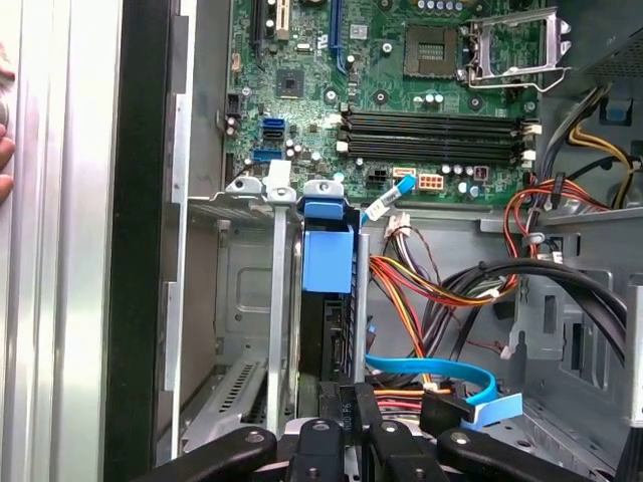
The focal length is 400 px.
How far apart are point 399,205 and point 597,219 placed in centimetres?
13.5

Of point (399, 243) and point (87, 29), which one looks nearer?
point (399, 243)

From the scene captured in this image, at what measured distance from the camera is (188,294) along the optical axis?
0.247 m

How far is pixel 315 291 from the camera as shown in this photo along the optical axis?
0.576 feet

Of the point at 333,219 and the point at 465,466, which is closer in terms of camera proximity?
the point at 465,466

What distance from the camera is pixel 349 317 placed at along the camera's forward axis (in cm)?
18.1

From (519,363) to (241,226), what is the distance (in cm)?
25.6

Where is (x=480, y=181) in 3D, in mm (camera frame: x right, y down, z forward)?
(125, -51, 311)

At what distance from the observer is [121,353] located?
155 millimetres

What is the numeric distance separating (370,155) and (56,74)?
26.9 cm

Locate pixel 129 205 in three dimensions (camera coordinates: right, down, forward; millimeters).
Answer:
(-75, -16, 155)

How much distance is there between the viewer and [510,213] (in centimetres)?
32.0

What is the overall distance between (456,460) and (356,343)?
8.7 cm

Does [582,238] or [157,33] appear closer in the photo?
[157,33]

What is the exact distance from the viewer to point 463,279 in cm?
27.6

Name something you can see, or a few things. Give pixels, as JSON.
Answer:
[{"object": "flat blue ribbon cable", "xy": [442, 367]}]

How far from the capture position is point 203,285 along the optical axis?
0.283 meters

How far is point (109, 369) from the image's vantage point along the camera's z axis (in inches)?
6.10
